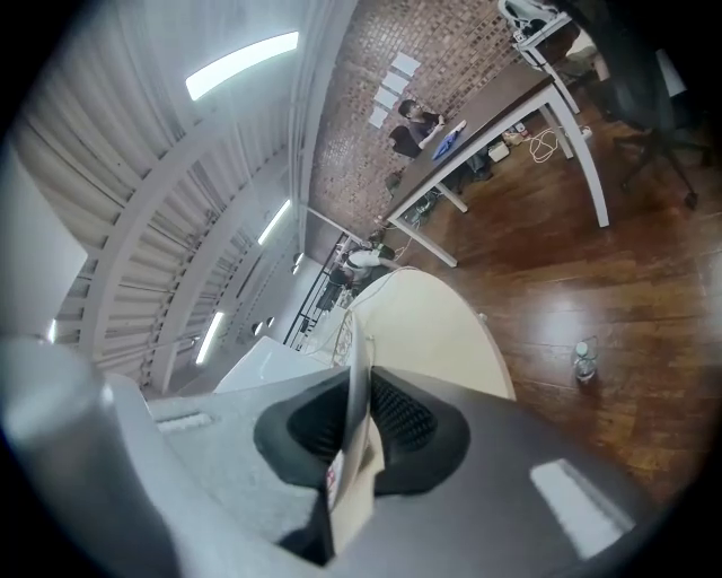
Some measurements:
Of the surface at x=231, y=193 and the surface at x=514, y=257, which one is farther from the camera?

That would be the surface at x=231, y=193.

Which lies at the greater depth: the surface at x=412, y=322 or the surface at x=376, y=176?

the surface at x=376, y=176

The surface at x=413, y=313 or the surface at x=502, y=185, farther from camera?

Farther: the surface at x=502, y=185

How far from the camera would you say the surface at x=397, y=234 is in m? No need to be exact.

The camera is 3.22 m from the surface at x=397, y=234.

